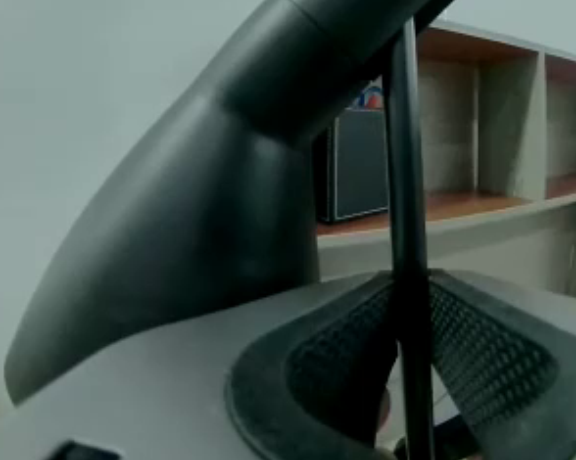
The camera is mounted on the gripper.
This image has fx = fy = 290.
[request] how far between the point at (512, 55) and the point at (490, 261)
Report lengths in m. Round it. Leave out the unit.
[reply] 0.37
[request] Judging from the image, how far is the point at (347, 302) from the point at (463, 122) in m? Round it. Leave out the unit.
[reply] 0.42
[request] dist the point at (381, 155) to the point at (341, 228) in m? Round it. Leave out the unit.
[reply] 0.09
[request] Estimate depth: the point at (512, 55). Report lengths in m. Round it. Leave out the unit.
[reply] 0.26
[request] At what distance from the camera does the point at (347, 302) appear in m? Round it. Leave out the unit.
[reply] 0.10
[request] Depth estimate for the point at (463, 122), please. Report lengths in m. Round it. Leave out the unit.
[reply] 0.39
[request] The point at (541, 157) and the point at (490, 261): which one is nearer to the camera?
[reply] point at (541, 157)
